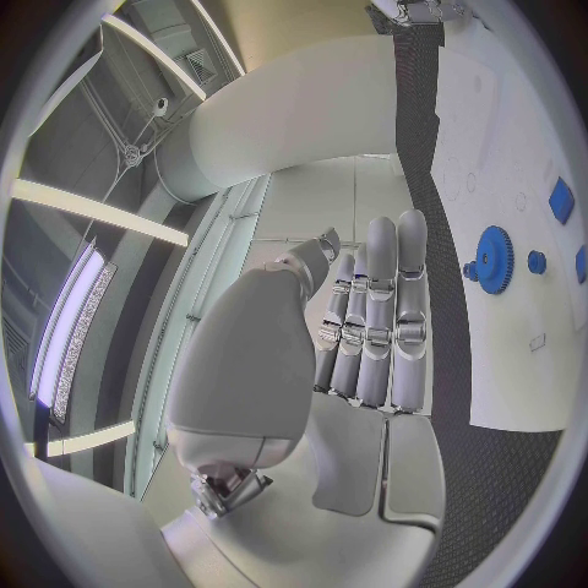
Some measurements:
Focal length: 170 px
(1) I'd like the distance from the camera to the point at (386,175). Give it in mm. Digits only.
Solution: 1292
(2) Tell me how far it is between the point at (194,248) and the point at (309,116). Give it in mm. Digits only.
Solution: 1460
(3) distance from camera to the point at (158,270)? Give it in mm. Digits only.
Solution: 1380
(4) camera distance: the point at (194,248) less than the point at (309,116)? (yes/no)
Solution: no
